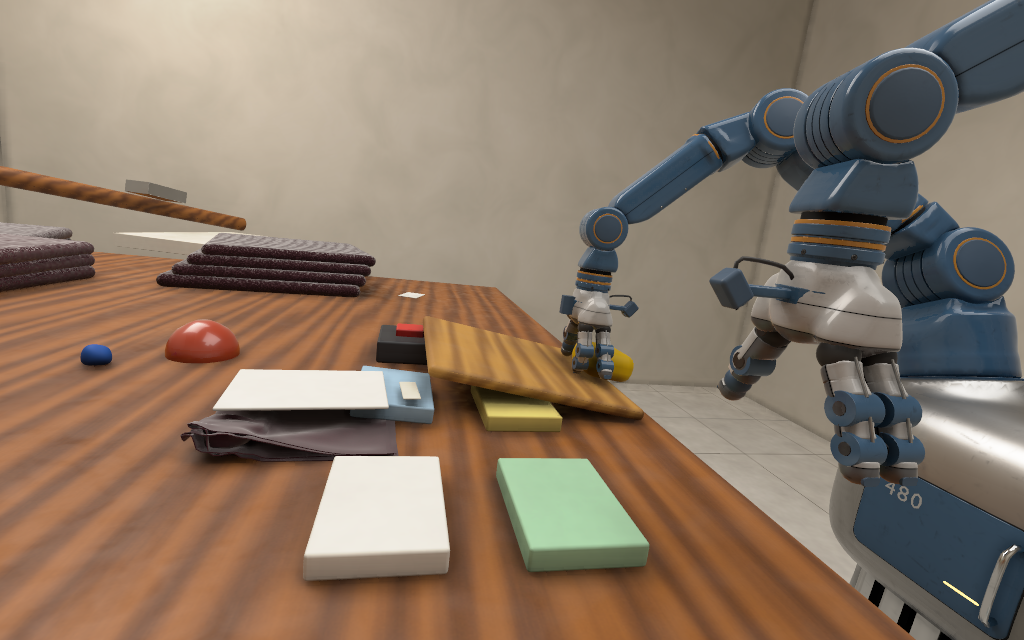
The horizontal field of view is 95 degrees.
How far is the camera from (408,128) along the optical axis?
9.027 ft

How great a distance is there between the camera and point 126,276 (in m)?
1.29

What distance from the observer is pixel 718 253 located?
10.974ft

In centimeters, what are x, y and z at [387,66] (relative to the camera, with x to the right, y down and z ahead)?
(-70.2, -143.0, 266.0)

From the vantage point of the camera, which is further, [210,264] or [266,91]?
[266,91]

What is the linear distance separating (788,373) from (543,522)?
10.600ft

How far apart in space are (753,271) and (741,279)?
11.508 feet

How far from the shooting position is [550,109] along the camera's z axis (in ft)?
9.50

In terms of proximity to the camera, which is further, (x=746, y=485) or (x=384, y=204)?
(x=384, y=204)

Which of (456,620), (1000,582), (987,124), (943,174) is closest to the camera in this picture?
(456,620)

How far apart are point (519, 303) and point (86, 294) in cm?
230.0

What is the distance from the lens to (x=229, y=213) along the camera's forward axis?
2653 mm

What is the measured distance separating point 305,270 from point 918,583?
141.4 centimetres

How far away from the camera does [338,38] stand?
2.58 m

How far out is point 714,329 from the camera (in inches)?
136.65

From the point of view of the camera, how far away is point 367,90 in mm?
2665

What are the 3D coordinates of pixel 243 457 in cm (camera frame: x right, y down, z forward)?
(-26.1, 13.4, 45.9)

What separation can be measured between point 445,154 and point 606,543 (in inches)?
108.61

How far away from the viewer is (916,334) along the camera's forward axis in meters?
0.69

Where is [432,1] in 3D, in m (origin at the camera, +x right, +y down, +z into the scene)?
(-0.445, -1.782, 2.638)

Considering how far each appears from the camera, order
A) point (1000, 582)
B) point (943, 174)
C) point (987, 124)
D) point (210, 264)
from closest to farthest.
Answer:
point (1000, 582), point (210, 264), point (987, 124), point (943, 174)

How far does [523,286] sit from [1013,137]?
239.8 centimetres

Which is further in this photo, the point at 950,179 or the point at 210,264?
the point at 950,179
